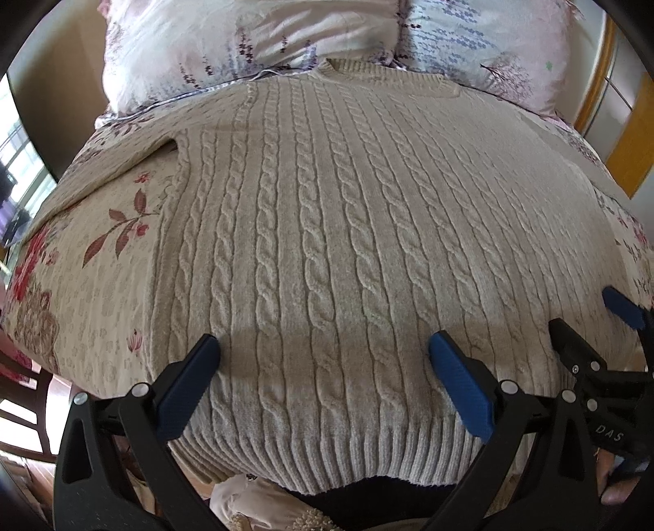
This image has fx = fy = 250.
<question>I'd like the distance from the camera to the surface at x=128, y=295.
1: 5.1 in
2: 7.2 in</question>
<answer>1</answer>
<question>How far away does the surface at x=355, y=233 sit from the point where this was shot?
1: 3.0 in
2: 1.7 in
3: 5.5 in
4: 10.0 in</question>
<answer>3</answer>
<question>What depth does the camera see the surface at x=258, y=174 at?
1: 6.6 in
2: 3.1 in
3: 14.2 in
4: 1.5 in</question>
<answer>1</answer>
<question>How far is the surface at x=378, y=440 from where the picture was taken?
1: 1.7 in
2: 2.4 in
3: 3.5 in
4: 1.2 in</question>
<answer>3</answer>
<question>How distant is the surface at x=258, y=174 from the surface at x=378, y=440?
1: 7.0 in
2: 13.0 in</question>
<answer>1</answer>
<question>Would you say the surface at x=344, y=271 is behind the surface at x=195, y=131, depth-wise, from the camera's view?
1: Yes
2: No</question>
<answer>2</answer>
